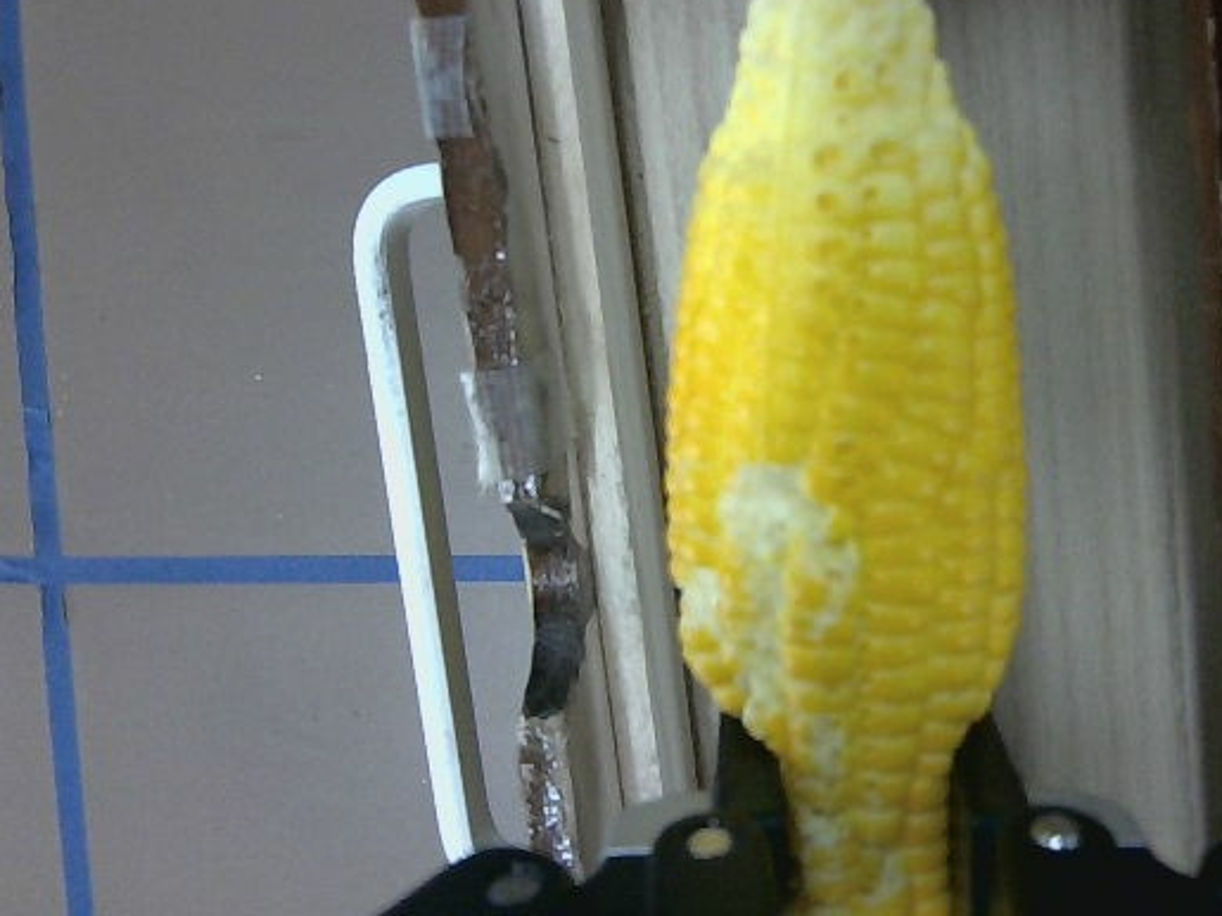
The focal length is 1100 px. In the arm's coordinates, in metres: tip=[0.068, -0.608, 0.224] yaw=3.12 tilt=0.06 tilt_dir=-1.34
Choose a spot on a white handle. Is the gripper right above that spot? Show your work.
White handle: at (380, 245)
Where the gripper would land: (848, 745)
Offset right in the picture ≈ -0.094 m
Offset up in the picture ≈ 0.077 m
Picture right, in the arm's axes = (cos(yaw), sin(yaw)) = (cos(3.12), sin(3.12)) = (-1.000, 0.022)
Picture up, in the arm's axes = (-sin(yaw), cos(yaw)) = (-0.022, -1.000)
Move = offset right · picture right + offset up · picture up = -0.094 · (-1.000, 0.022) + 0.077 · (-0.022, -1.000) = (0.092, -0.079) m
Target = tip + move = (0.068, -0.608) + (0.092, -0.079) = (0.160, -0.687) m
Length of the move = √(0.092² + (-0.079)²) = 0.121 m
Lined up (within 0.02 m)? 0.121 ≥ 0.02, so no
